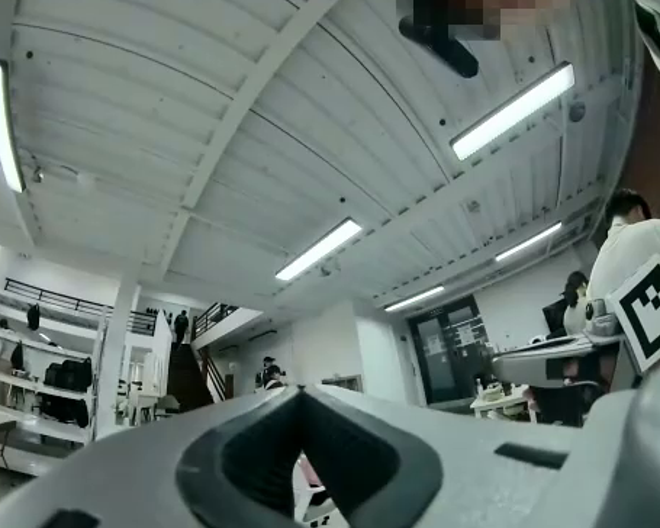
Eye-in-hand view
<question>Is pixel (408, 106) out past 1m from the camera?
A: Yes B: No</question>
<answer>A: Yes</answer>
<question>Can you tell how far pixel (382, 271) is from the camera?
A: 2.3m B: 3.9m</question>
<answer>B: 3.9m</answer>
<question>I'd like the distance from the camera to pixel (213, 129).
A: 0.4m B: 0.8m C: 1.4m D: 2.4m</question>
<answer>C: 1.4m</answer>
